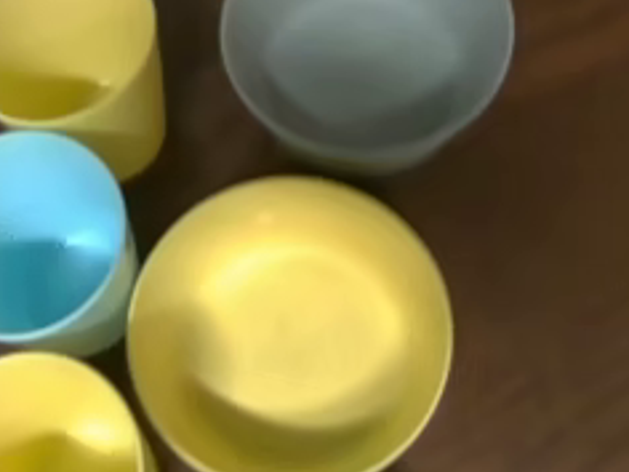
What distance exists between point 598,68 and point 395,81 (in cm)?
9.1

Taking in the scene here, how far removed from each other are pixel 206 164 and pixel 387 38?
0.10m

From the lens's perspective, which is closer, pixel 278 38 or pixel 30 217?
pixel 30 217

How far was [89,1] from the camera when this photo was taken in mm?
351

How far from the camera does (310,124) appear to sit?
393 mm

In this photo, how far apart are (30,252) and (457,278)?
7.14 inches

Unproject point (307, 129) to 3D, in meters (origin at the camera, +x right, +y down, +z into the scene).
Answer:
(-0.004, -0.048, 0.391)

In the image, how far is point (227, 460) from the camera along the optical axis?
0.33 meters

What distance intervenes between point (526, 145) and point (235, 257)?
13.8 centimetres

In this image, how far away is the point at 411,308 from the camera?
35.1cm

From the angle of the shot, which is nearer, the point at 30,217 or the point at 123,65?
the point at 30,217

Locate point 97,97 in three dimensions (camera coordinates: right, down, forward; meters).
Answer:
(-0.103, -0.065, 0.402)

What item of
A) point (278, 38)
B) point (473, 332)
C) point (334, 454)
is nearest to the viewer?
point (334, 454)

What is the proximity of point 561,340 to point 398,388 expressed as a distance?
2.77 inches

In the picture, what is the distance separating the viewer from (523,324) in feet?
1.20

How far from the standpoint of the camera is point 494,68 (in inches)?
14.33

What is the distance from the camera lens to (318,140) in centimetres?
39.0

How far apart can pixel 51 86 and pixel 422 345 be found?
0.643 ft

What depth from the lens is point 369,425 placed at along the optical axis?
345 mm

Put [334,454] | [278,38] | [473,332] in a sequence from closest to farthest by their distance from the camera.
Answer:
[334,454], [473,332], [278,38]

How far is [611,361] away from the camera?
14.15 inches

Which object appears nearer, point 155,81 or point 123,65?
point 155,81

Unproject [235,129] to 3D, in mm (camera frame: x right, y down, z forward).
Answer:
(-37, -49, 397)
